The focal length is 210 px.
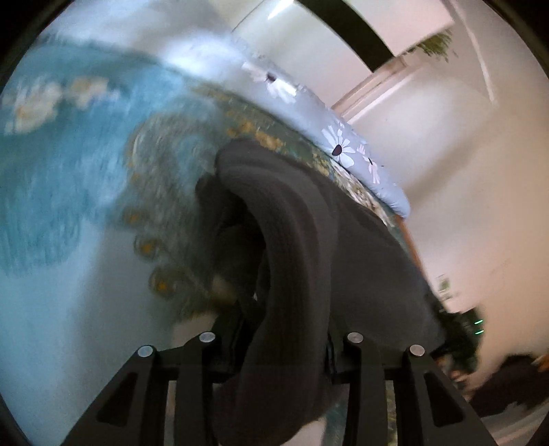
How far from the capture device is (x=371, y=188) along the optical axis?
690 millimetres

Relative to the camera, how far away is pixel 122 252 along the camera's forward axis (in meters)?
0.12

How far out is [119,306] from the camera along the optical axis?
10.1cm

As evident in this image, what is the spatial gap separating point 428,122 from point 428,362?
8.582ft

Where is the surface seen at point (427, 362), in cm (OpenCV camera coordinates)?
(5.9, 4.7, 5.7)

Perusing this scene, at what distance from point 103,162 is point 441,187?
2.28 meters

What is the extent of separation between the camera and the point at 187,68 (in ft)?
1.02

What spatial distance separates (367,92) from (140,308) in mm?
3249

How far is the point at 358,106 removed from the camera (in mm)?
2387

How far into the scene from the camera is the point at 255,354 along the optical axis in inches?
3.11

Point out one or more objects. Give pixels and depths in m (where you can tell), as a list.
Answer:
- light blue daisy-print duvet [343,137]: 0.607 m
- dark grey fleece garment [295,261]

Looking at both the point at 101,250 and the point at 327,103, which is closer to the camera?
the point at 101,250

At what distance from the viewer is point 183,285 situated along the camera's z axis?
13.9 cm

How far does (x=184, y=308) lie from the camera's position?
0.429 feet

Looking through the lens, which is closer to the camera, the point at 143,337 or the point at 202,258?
the point at 143,337

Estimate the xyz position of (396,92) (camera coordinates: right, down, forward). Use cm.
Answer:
(154.1, -190.2, 189.3)

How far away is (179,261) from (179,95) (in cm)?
31.5

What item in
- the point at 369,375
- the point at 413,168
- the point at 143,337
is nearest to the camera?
the point at 369,375
